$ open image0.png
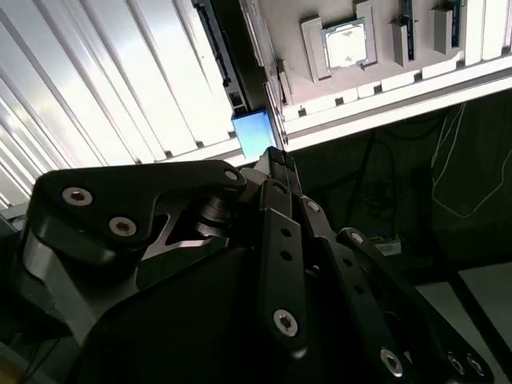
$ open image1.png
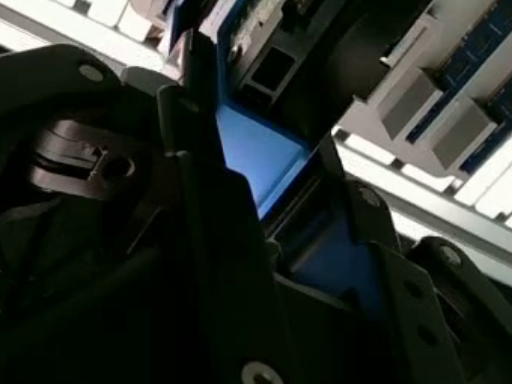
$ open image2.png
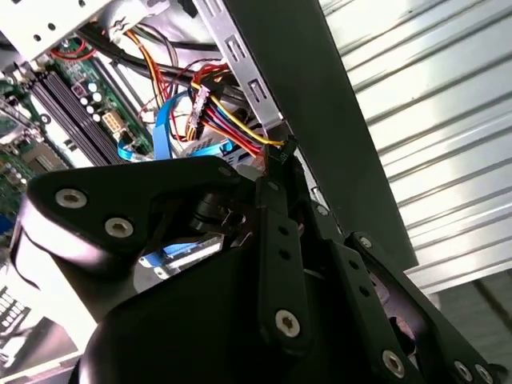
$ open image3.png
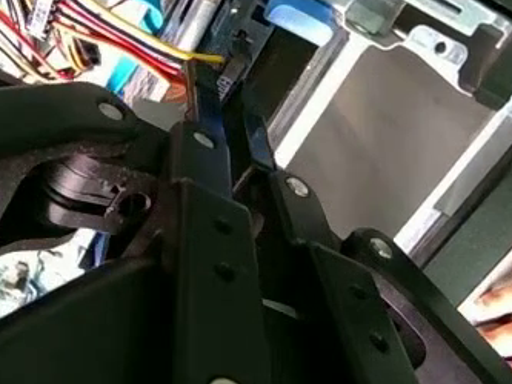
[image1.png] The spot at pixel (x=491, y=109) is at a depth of 32.1 centimeters.
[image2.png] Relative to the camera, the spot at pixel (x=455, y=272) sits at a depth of 44.3 centimeters.
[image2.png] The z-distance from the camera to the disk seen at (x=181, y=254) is 23.6 centimeters.
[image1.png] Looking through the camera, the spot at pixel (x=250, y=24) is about 13.7 centimeters away.
